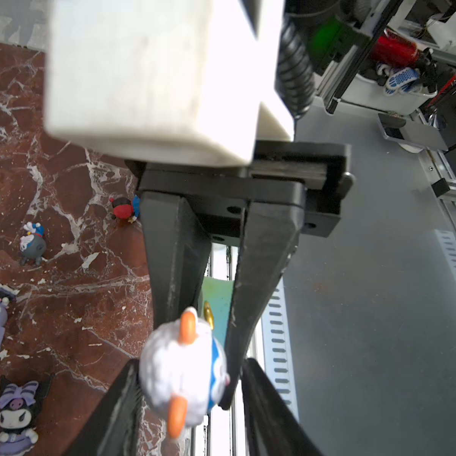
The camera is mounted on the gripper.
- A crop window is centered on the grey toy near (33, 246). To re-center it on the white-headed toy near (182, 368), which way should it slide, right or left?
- Right.
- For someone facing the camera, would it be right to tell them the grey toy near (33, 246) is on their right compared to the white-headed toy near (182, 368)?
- Yes.
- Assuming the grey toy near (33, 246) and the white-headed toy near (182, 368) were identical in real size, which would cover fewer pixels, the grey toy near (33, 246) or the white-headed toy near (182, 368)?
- The grey toy.
